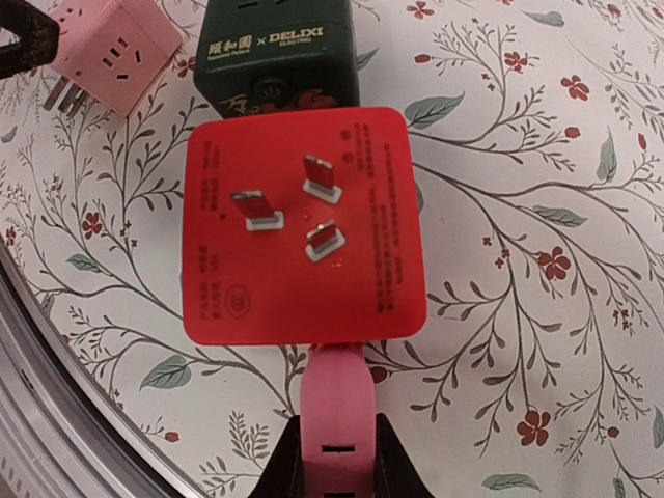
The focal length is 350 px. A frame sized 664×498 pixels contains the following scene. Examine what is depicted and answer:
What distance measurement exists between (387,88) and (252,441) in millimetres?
173

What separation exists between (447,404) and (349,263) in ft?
0.298

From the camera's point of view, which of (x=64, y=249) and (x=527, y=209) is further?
(x=64, y=249)

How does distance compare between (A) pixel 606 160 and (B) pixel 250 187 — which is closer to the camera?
(B) pixel 250 187

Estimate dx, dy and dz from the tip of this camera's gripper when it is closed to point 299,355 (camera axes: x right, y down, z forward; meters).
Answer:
(-0.015, -0.008, 0.050)

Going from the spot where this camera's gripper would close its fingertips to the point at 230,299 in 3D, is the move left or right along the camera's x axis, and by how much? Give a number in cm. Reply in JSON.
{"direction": "left", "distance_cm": 2.5}

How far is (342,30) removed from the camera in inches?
3.96

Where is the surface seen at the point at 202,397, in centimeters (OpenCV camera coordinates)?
(-6.0, 6.9, 14.5)

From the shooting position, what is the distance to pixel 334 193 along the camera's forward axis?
8.4 centimetres

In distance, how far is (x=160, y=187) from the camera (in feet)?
0.533

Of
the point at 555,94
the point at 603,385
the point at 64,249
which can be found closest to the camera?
the point at 603,385

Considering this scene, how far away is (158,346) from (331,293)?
116mm

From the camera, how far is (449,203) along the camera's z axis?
0.143 meters

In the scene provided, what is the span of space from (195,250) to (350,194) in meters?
0.040

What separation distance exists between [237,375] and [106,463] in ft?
0.360

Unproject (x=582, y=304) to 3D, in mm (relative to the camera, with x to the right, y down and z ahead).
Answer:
(111, 26, 130)

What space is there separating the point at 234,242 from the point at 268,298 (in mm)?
16

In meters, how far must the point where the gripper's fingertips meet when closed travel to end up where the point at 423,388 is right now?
0.055

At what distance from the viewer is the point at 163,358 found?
15.0 centimetres

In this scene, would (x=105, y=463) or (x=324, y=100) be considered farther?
(x=105, y=463)

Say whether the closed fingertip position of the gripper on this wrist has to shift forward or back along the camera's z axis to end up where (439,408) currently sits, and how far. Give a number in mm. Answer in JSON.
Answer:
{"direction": "forward", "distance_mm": 39}

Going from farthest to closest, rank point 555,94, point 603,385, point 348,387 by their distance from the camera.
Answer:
point 555,94, point 603,385, point 348,387

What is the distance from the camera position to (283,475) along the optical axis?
0.064 m

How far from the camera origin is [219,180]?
0.281 feet

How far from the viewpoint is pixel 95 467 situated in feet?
0.481

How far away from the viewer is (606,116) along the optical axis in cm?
13.8

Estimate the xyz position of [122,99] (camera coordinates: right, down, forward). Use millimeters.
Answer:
(-116, -82, 160)
